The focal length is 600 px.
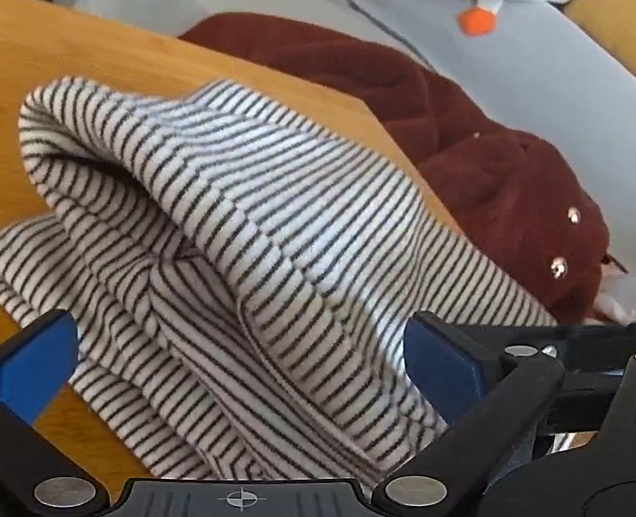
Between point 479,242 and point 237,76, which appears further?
point 479,242

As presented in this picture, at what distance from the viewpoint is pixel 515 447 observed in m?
0.077

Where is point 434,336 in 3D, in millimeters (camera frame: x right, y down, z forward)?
(25, 17, 125)

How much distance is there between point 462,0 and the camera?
1.134 m

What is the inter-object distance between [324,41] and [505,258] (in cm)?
37.2

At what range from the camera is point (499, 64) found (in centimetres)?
110.1

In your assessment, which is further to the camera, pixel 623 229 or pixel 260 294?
pixel 623 229

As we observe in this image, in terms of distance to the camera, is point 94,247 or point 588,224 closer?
point 94,247

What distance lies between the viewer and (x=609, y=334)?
0.581 ft

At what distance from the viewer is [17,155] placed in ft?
0.732

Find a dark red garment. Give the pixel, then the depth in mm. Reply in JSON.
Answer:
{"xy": [459, 158], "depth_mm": 549}

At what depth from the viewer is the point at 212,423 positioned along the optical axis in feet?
0.485

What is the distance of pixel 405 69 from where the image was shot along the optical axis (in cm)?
67.1

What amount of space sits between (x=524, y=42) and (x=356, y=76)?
0.598 meters

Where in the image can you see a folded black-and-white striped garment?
[220, 238]

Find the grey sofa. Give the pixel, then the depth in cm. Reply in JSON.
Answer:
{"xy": [516, 48], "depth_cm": 107.9}

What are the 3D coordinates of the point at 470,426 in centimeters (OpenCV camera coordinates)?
(2.1, 2.3, 7.9)

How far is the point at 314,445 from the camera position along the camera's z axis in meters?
0.145

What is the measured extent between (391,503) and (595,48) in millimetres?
1148

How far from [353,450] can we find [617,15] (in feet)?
3.932
